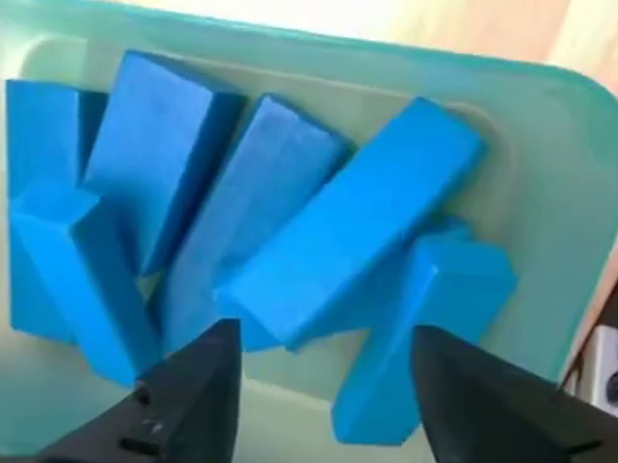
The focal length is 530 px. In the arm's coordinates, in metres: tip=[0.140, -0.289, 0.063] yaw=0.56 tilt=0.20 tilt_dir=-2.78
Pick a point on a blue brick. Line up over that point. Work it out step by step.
Blue brick: pixel (288, 155)
Going straight down, the gripper lands at: (340, 285)
Gap right in the image ≈ -0.018 m
Gap up in the image ≈ 0.034 m
Image right, in the arm's axes = (cos(yaw), sin(yaw)) = (cos(0.56), sin(0.56)) = (0.847, 0.531)
Image up, in the arm's axes = (-sin(yaw), cos(yaw)) = (-0.531, 0.847)
Move = gap right · image right + gap up · image up = -0.018 · (0.847, 0.531) + 0.034 · (-0.531, 0.847) = (-0.033, 0.019) m
Target = tip + move = (0.140, -0.289) + (-0.033, 0.019) = (0.107, -0.270) m
Distance to move = √((-0.033)² + 0.019²) = 0.038 m
Lined up before moving (within 0.02 m)? 0.038 ≥ 0.02, so no
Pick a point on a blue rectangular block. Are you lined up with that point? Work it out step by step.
Blue rectangular block: pixel (366, 208)
Going straight down, the gripper lands at: (340, 285)
Gap right in the image ≈ 0.006 m
Gap up in the image ≈ 0.020 m
Image right, in the arm's axes = (cos(yaw), sin(yaw)) = (cos(0.56), sin(0.56)) = (0.847, 0.531)
Image up, in the arm's axes = (-sin(yaw), cos(yaw)) = (-0.531, 0.847)
Move = gap right · image right + gap up · image up = 0.006 · (0.847, 0.531) + 0.020 · (-0.531, 0.847) = (-0.006, 0.020) m
Target = tip + move = (0.140, -0.289) + (-0.006, 0.020) = (0.134, -0.269) m
Distance to move = √((-0.006)² + 0.020²) = 0.021 m
Lined up (within 0.02 m)? 0.021 ≥ 0.02, so no
